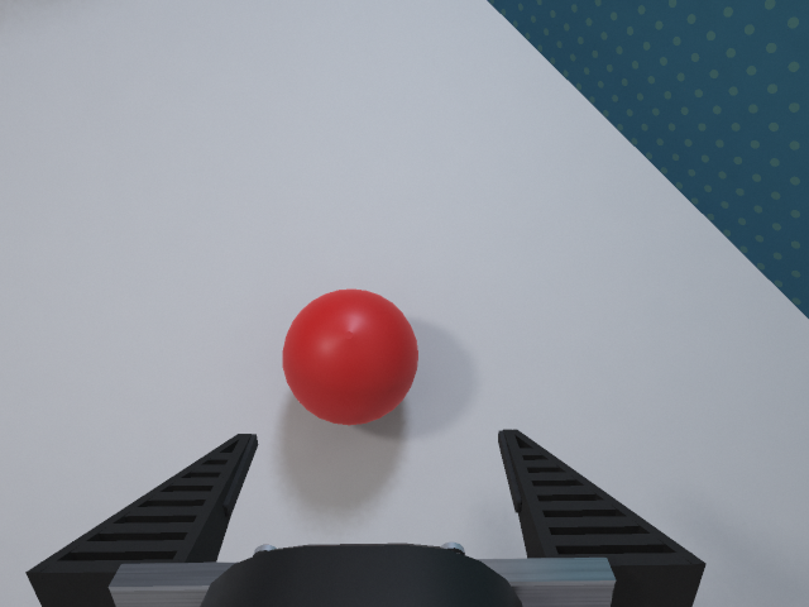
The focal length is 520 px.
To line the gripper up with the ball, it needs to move 1.5 centimetres left.
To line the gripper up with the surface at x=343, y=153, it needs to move 3.3 centimetres left.
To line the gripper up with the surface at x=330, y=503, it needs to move 3.0 centimetres left.
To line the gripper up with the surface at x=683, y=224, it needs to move 19.0 centimetres right.
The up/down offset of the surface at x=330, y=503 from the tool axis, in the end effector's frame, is 10.2 centimetres down.
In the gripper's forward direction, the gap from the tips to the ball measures 7.1 centimetres.
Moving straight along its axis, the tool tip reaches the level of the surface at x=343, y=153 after 22.9 centimetres.
